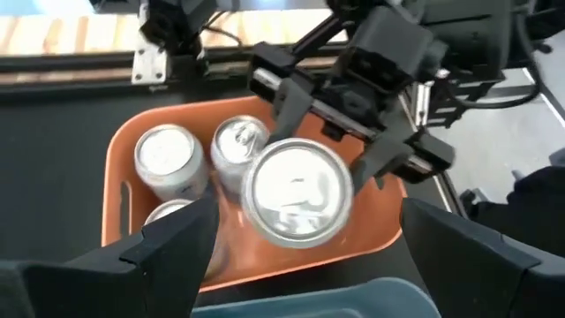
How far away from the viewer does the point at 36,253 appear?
33.8 cm

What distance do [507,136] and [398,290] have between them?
152.5 centimetres

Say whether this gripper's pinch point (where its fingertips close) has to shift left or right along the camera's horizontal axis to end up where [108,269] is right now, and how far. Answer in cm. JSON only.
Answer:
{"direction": "left", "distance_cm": 4.5}

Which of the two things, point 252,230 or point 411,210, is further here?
point 252,230

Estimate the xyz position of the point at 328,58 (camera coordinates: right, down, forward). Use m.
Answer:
(0.076, -0.179, 0.496)

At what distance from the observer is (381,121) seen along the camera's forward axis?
0.768ft

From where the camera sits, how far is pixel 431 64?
0.19 metres

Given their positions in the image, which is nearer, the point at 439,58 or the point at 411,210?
the point at 411,210

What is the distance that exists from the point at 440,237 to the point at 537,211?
0.85 meters

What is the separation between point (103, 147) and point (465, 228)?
456mm

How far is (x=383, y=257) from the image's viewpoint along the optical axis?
0.37 metres

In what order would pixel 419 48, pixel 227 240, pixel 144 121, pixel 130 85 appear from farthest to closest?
pixel 130 85
pixel 227 240
pixel 144 121
pixel 419 48

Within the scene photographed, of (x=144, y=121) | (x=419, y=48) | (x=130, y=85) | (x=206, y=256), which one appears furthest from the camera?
(x=130, y=85)

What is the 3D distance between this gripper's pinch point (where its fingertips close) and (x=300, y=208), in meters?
0.05

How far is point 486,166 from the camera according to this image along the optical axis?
1317mm

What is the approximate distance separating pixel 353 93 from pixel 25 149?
45.4cm

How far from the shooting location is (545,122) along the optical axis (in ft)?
4.74

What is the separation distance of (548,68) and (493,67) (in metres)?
1.79

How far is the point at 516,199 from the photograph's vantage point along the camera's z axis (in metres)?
0.76

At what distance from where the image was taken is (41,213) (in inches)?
14.17

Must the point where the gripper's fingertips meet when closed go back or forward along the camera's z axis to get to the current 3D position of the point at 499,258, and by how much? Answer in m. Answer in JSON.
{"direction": "back", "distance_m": 0.046}

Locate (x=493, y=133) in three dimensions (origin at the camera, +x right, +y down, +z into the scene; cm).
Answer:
(103.2, -13.9, 140.2)

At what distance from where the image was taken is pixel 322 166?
164 mm

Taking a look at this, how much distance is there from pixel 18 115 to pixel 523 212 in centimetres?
105.1

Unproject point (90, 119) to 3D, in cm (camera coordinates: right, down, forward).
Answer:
(-29.4, -6.4, 42.7)

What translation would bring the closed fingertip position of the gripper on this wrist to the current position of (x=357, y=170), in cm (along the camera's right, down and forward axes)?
(4.4, -1.2, 10.3)

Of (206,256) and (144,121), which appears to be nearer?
(206,256)
